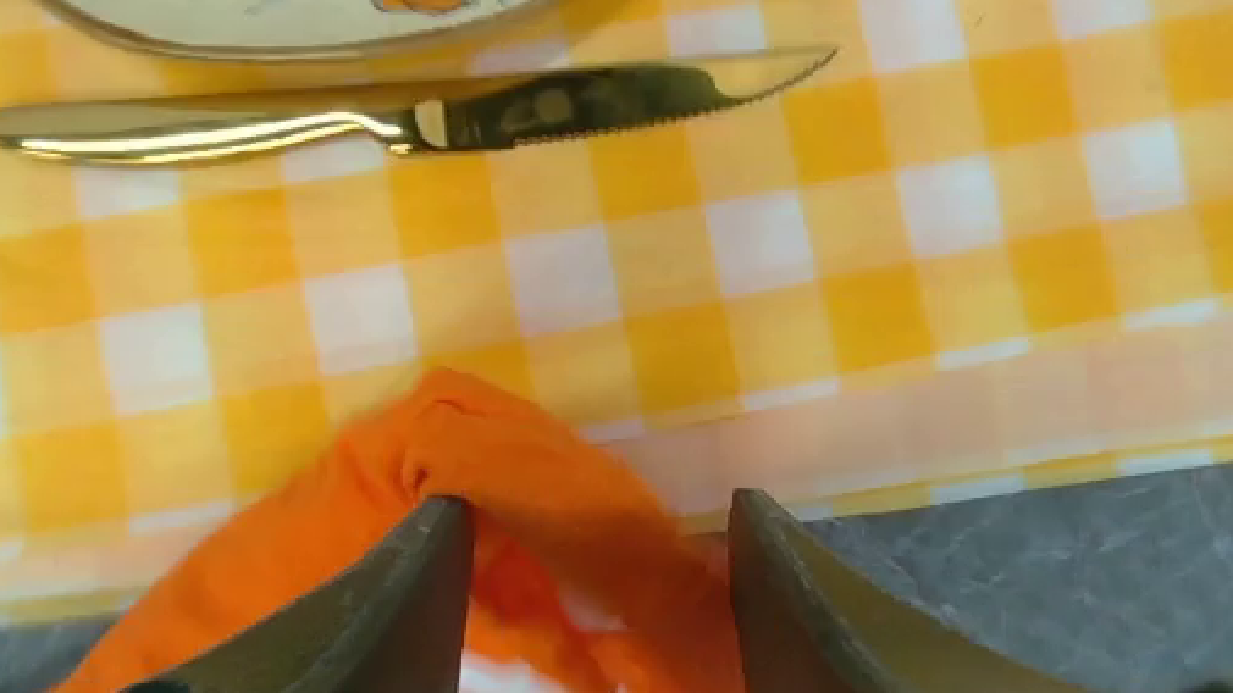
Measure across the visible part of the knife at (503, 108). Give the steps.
True span ≈ 19.7 cm
Opposite edges: (9, 146), (781, 88)
Span in the image = sqrt((781 - 9)^2 + (146 - 88)^2) = 774 px
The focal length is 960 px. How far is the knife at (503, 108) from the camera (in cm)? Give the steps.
Distance = focal length * true span / span in the image = 960 * 19.7 / 774 = 24.4 cm
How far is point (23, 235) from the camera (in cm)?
24.0
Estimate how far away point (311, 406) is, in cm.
24.2
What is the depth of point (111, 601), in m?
0.240
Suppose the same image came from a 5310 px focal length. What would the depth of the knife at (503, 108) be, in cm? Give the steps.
Distance = focal length * true span / span in the image = 5310 * 19.7 / 774 = 135.2 cm
